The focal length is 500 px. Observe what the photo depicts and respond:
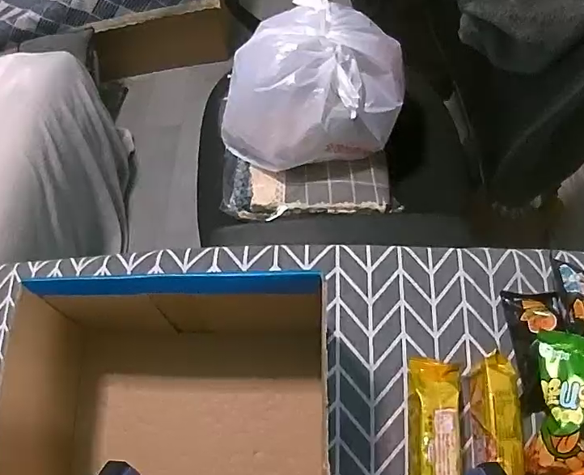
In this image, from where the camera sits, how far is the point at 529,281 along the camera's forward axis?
41.2cm

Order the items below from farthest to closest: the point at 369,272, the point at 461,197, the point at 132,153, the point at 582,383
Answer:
1. the point at 132,153
2. the point at 461,197
3. the point at 369,272
4. the point at 582,383

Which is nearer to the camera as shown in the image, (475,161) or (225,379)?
(225,379)

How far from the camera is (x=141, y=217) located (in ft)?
4.36

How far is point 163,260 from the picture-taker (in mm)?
450

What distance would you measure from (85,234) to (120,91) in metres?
0.68

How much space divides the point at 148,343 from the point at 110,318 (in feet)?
0.14

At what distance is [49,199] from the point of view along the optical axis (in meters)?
0.98

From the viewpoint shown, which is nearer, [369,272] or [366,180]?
[369,272]

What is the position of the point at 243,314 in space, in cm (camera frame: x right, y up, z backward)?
(-3.6, -5.6, -36.1)

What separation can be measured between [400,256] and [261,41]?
406 millimetres

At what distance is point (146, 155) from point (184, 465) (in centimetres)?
121.6

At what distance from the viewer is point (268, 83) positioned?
2.100ft

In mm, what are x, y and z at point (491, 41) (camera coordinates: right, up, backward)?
(224, 235, -511)

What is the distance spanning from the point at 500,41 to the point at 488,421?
0.41m

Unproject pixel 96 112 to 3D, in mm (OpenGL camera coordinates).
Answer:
(-495, 338, -1184)

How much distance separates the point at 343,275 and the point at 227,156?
15.35 inches

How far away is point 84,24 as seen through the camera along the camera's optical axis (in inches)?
53.70

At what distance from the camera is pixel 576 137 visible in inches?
22.42

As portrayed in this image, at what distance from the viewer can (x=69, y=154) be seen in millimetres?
1059

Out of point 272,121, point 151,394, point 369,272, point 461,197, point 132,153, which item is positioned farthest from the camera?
point 132,153

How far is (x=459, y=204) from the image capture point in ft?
2.34

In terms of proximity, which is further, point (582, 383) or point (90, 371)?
point (90, 371)
